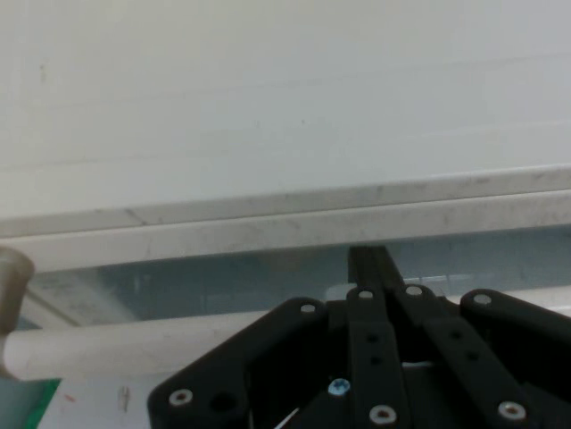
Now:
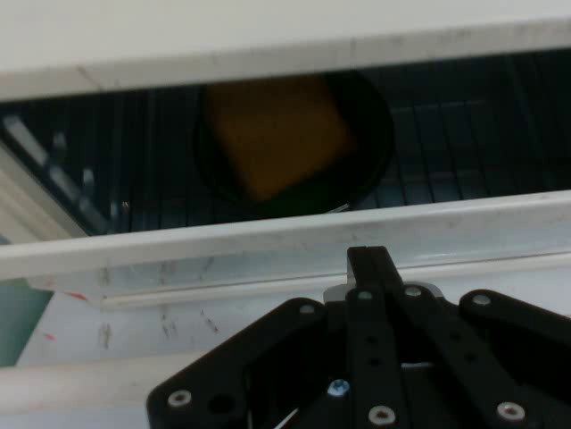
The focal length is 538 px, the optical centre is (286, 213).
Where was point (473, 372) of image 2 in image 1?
on the gripper
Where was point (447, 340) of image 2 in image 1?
on the gripper
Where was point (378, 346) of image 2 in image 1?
on the gripper
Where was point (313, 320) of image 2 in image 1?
on the gripper
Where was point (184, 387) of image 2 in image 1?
on the gripper
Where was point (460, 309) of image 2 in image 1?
on the gripper
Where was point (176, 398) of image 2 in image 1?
on the gripper
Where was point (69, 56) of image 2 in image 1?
[118, 200]
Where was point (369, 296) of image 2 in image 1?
on the gripper
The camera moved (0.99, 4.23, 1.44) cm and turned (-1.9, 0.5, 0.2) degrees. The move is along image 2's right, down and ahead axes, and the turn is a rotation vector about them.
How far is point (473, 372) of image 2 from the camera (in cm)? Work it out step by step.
Same point in image 1: it moves with the camera, so can't triangulate
Estimated depth ≈ 10.6 cm
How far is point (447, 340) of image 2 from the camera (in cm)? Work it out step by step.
Same point in image 1: it moves with the camera, so can't triangulate
Estimated depth ≈ 11.7 cm
